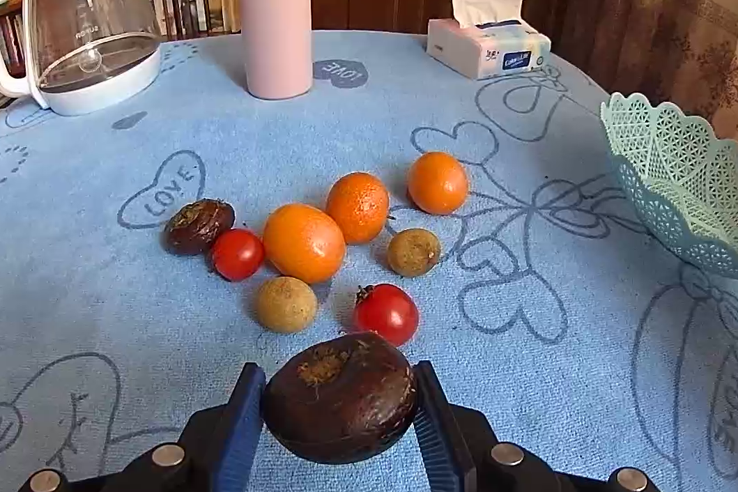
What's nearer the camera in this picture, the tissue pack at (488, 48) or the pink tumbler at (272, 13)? the pink tumbler
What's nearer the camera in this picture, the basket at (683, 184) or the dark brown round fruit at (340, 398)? the dark brown round fruit
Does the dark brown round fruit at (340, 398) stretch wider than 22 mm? yes
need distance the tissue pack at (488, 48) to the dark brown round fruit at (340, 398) 42.5 cm
